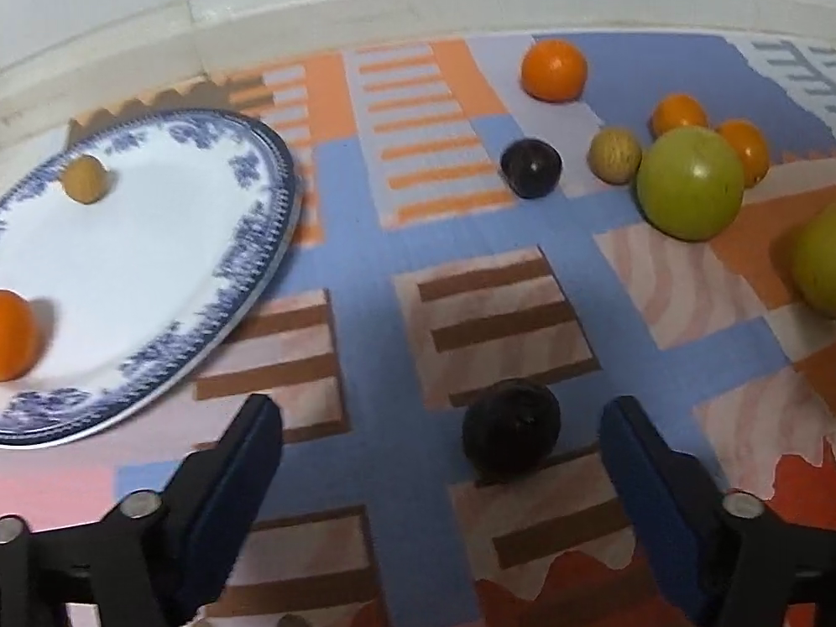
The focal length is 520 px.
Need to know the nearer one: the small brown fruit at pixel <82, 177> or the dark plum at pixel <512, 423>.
the dark plum
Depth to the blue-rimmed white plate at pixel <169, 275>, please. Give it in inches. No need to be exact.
8 in
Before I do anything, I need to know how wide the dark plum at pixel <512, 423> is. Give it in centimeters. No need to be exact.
3 cm
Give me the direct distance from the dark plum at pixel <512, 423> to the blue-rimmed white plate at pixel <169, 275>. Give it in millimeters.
155 mm
